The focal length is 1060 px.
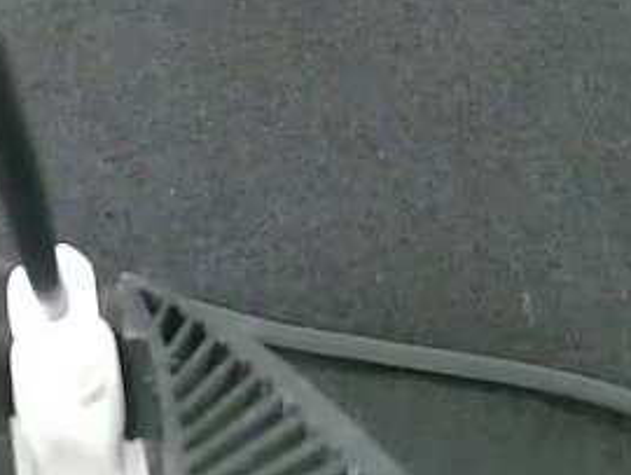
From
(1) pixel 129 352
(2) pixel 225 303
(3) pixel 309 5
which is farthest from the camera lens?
(3) pixel 309 5

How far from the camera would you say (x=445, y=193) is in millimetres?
229

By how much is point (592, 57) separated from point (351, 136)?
58mm

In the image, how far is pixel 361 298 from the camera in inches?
8.60

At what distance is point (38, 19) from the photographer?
232mm

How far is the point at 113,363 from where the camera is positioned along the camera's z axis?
0.391 feet

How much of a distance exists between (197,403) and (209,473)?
1.1 cm

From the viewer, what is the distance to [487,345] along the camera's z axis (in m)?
0.218

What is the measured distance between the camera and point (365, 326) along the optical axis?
0.710 feet

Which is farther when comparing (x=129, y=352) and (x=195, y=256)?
(x=195, y=256)

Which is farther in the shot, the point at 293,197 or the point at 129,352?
the point at 293,197

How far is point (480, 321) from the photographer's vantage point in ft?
0.721

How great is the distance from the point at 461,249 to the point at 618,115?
1.88 inches

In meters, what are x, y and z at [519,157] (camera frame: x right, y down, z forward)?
(0.043, -0.017, 0.234)

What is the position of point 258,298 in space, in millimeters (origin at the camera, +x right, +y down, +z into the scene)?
(-11, 12, 215)

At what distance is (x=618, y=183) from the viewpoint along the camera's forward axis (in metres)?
0.235

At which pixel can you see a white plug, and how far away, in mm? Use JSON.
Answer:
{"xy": [68, 412], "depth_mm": 118}

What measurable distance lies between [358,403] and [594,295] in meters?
0.053
